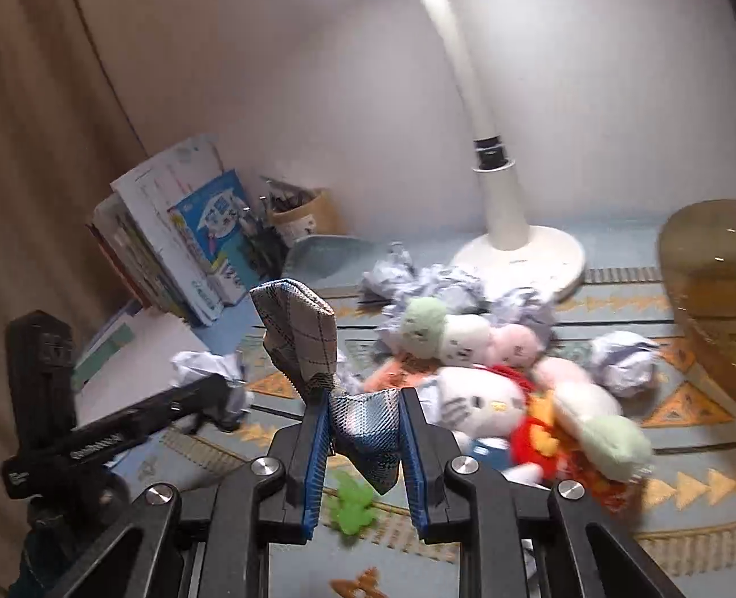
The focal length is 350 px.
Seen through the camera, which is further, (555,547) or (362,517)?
(362,517)

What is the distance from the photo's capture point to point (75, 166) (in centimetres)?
52.3

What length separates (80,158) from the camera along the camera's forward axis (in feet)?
1.742

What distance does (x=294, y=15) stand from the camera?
0.376 m

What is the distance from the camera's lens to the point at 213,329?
55.6cm

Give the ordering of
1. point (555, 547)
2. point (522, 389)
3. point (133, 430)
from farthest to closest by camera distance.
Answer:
point (522, 389) → point (133, 430) → point (555, 547)

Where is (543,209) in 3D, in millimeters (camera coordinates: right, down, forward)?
(233, -120, 414)

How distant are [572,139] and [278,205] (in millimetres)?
445

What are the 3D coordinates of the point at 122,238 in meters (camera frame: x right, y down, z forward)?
(-0.407, -0.104, 0.476)

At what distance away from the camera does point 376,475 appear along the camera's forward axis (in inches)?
4.72

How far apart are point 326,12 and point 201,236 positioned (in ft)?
1.328

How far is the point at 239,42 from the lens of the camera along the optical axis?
0.430 meters

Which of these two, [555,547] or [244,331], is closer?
[555,547]

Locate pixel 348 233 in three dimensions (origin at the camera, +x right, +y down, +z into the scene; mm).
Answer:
(-32, -109, 578)

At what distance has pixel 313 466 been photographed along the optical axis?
8.3 cm

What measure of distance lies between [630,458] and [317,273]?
0.486 m

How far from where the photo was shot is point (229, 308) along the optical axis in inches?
23.68

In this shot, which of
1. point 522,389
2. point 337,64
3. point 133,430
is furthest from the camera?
point 337,64

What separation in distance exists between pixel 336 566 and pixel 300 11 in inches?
24.61

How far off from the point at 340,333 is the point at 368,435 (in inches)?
11.98

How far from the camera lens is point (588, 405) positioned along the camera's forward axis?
0.161 metres

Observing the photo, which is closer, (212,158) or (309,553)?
(309,553)

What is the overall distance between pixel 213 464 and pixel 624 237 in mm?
532
